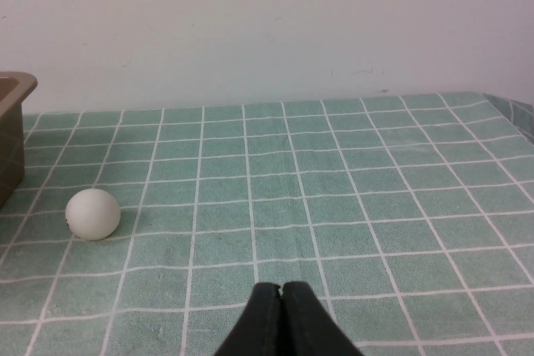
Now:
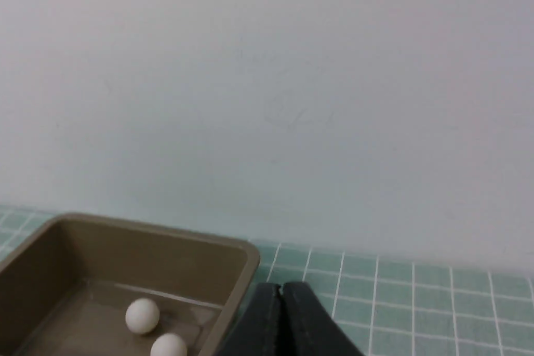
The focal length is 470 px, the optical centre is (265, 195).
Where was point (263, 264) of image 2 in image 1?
[62, 130]
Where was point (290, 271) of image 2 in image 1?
[97, 131]
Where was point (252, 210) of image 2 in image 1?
[37, 67]
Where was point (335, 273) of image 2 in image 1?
[154, 125]
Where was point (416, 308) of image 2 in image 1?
[249, 137]
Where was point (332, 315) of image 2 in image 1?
[152, 158]
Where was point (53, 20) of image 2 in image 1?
out of view
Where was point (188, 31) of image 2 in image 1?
out of view
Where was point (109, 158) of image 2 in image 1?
out of view
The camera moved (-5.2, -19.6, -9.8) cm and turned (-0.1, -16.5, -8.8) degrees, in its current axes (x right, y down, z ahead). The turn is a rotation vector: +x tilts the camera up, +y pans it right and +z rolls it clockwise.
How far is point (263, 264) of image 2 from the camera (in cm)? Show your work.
Match in image 1: (62, 130)
Lens distortion: small
Corrected for the turn = (62, 130) rotated by (0.1, 16.5, 8.8) degrees = (219, 116)
Disparity in y = 116 − 264 = -148 px
Pixels from centre = 116 − 195 = -79 px
Depth = (focal length × move down − pixels from centre × move ahead) ÷ disparity = (470 × (-19.6) − (-79) × (-9.8)) ÷ (-148) = (-9212 − 774.2) ÷ (-148) = -9986.2 ÷ (-148) = 67.5 cm
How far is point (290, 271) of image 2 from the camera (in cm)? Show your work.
Match in image 1: (97, 131)
Lens distortion: small
Corrected for the turn = (97, 131) rotated by (0.1, 16.5, 8.8) degrees = (249, 120)
Disparity in y = 120 − 271 = -151 px
Pixels from centre = 120 − 195 = -75 px
Depth = (focal length × move down − pixels from centre × move ahead) ÷ disparity = (470 × (-19.6) − (-75) × (-9.8)) ÷ (-151) = (-9212 − 735) ÷ (-151) = -9947 ÷ (-151) = 65.9 cm
